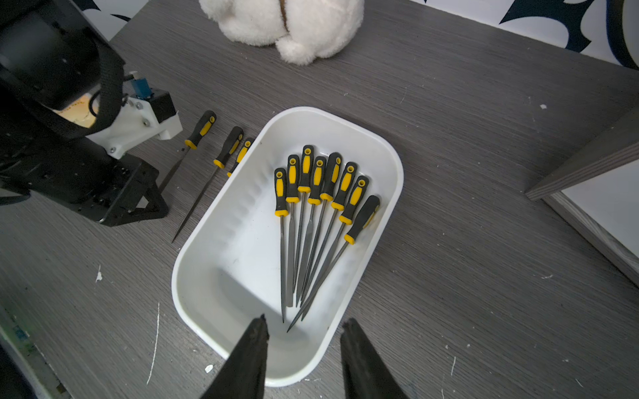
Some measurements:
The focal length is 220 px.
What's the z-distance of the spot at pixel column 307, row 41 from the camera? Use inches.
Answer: 12.5 in
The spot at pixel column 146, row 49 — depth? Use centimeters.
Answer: 42.8 cm
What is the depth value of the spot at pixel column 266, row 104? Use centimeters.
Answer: 35.3 cm
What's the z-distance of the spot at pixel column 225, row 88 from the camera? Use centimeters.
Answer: 37.3 cm
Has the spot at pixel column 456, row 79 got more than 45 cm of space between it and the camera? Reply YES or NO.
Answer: NO
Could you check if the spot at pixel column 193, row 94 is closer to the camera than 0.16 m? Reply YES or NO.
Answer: NO
